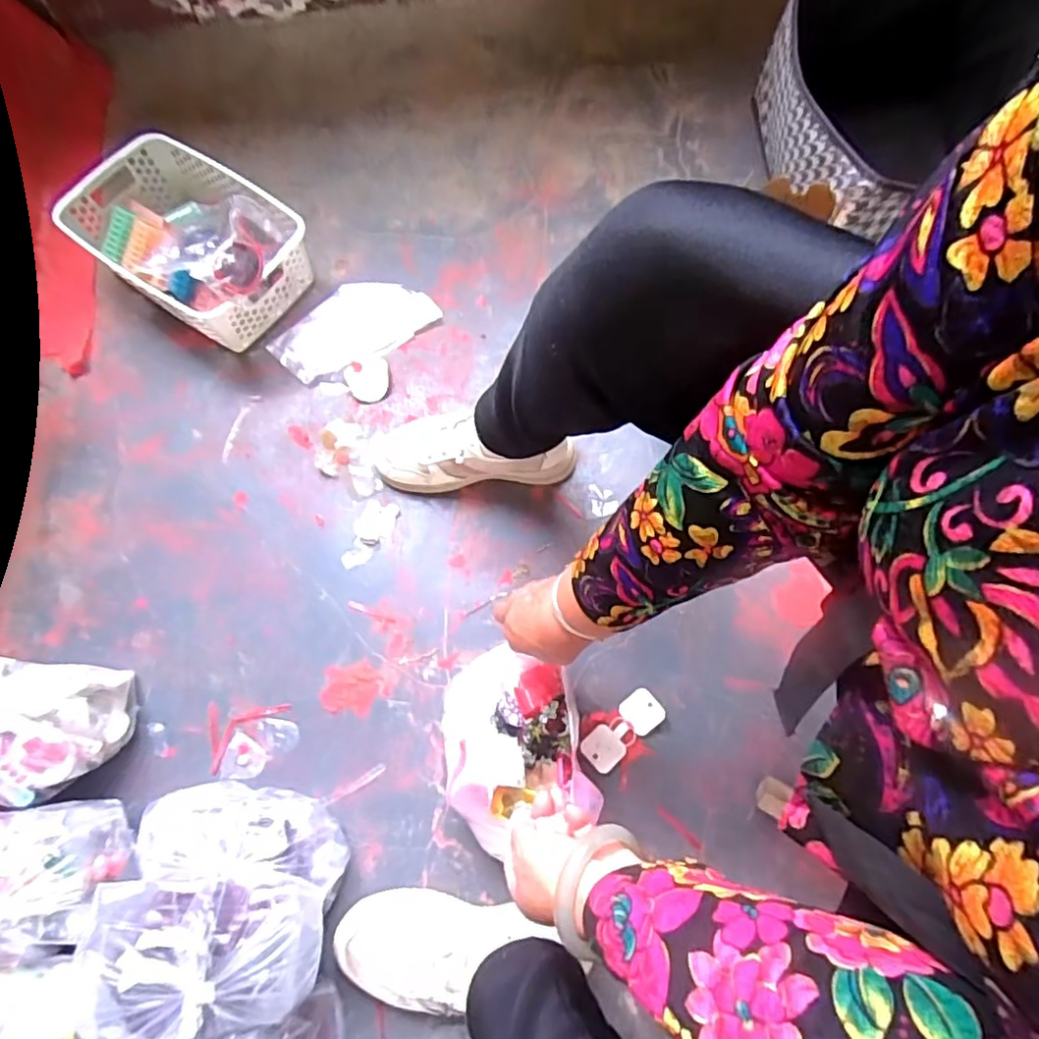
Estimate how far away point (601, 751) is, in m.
0.648
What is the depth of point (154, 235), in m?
0.759
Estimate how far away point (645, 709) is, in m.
0.659
